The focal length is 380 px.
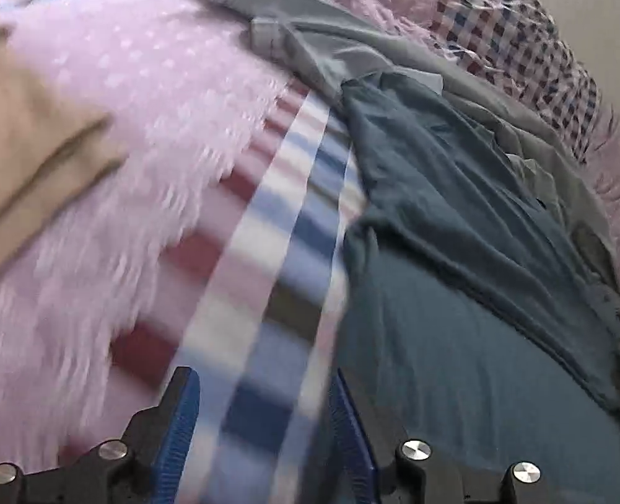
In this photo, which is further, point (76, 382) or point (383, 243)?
point (383, 243)

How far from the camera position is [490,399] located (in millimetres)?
190

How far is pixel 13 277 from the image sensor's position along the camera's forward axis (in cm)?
9.8

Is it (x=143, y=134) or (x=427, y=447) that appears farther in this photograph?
(x=143, y=134)

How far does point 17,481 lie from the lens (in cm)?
5.0

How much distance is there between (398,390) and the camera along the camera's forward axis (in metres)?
0.155

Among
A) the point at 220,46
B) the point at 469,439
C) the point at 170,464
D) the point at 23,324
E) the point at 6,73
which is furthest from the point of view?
the point at 220,46

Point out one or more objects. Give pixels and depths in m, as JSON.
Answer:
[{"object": "pink dotted panel", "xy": [157, 99], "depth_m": 0.195}]

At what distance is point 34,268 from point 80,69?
14.0cm

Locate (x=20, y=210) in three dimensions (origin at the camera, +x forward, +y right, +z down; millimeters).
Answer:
(105, -101, -17)

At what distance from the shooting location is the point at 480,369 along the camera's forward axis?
7.88 inches

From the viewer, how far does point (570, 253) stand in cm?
43.6

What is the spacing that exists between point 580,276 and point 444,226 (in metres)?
0.343

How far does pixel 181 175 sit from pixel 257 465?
0.407ft

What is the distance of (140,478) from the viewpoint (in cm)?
6.4

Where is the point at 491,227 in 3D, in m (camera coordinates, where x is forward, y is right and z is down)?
(0.324, 0.168, -0.025)

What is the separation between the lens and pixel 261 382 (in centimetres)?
13.5

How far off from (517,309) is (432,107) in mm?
224
